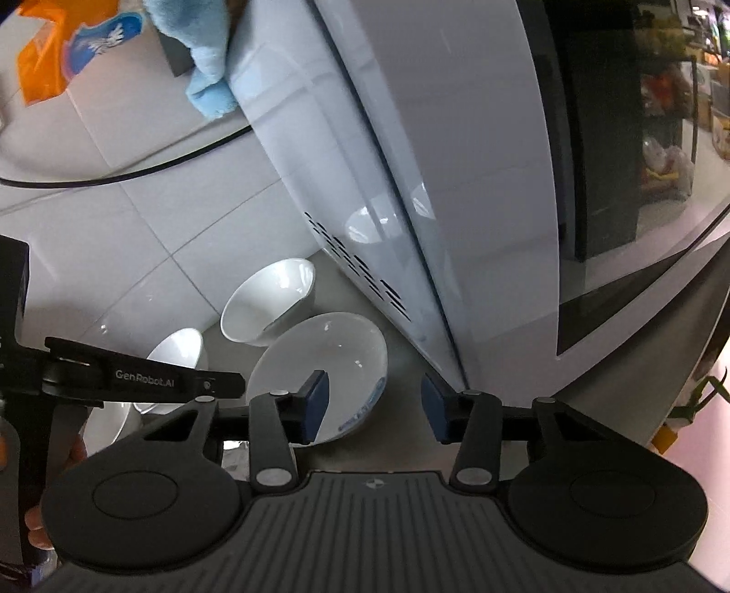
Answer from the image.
Q: Distance of point (108, 313) from the lens (centimeters)? Leave out the unit.
A: 29.2
Q: Out of point (185, 102) and point (122, 319), which one is the farther away?
A: point (122, 319)
Q: From point (185, 102), how far is point (150, 84) (centimeters)? Leave out the unit.
A: 4.9
Q: what depth is point (150, 84) at
Use centimeters. Leave out the unit.
A: 23.2
Q: Determine whether point (523, 495) or point (293, 299) is closer to the camera.
A: point (523, 495)
Q: how about point (173, 192), is it farther than 70cm from the camera
Return a boolean.
A: false
Q: Calculate the distance from point (122, 319) to point (173, 192). Use centimeters. Leave out the unit.
A: 15.6
